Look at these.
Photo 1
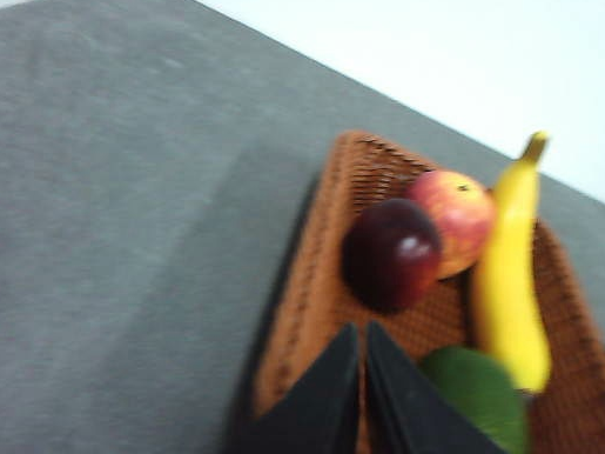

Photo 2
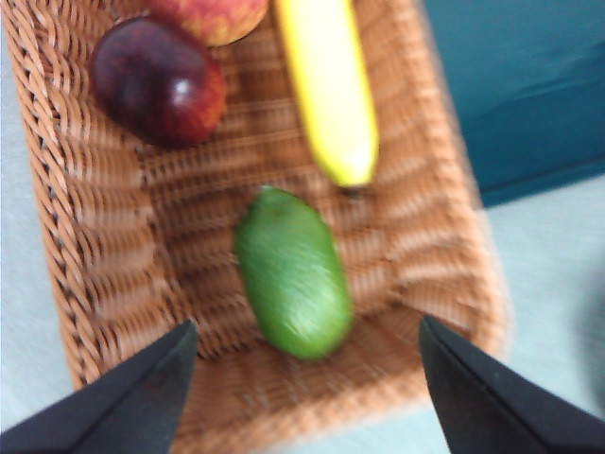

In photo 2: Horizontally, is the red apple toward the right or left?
left
